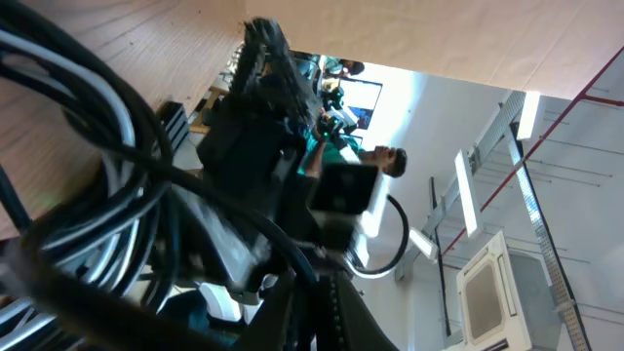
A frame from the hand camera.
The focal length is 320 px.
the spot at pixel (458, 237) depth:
4.05 metres
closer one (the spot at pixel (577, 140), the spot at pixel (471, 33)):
the spot at pixel (471, 33)
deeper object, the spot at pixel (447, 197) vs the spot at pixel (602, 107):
the spot at pixel (447, 197)
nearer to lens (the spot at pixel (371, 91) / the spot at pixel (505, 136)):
the spot at pixel (371, 91)
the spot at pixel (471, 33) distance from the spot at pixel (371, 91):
2.03 metres
